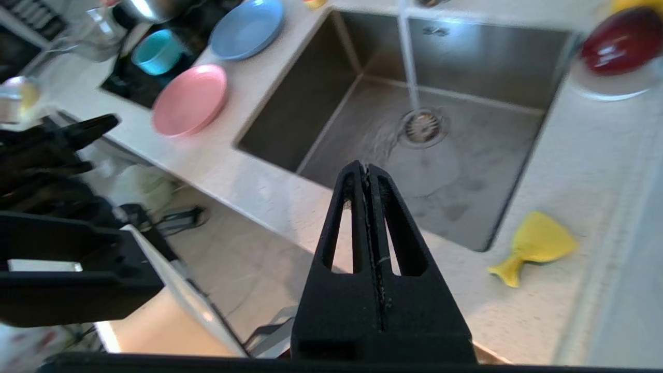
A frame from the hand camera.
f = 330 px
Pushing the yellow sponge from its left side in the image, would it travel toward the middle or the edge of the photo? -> the edge
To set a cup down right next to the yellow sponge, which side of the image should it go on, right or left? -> right
